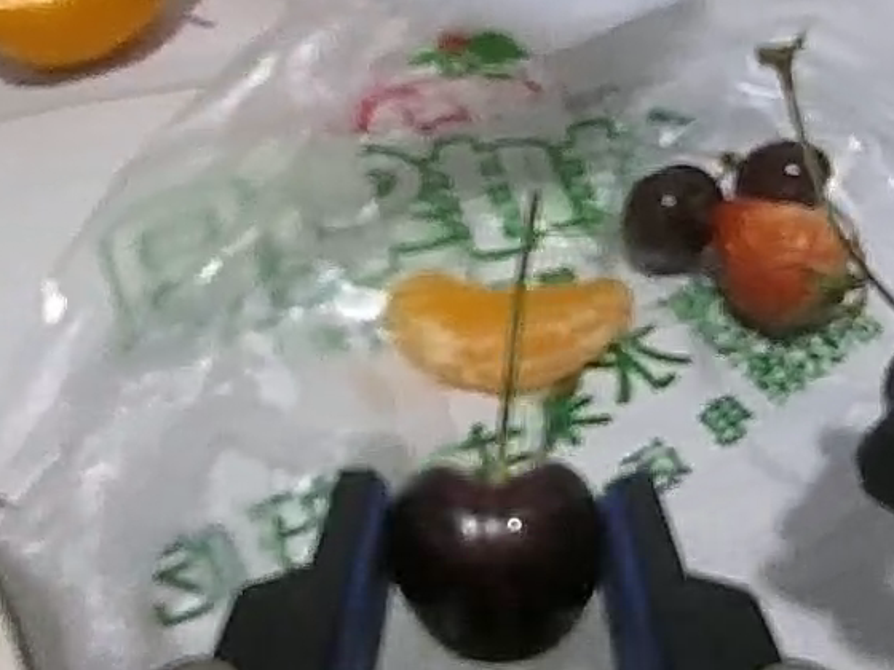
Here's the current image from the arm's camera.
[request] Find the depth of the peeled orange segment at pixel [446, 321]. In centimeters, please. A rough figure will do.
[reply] Looks like 22 cm.
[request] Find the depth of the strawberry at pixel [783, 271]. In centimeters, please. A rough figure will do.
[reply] Looks like 22 cm.
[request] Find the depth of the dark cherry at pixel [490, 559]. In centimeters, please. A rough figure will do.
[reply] Looks like 11 cm.
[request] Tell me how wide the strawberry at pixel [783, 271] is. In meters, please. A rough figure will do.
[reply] Looks like 0.03 m.
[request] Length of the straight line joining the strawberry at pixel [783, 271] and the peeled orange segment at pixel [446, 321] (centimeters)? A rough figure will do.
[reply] 8 cm
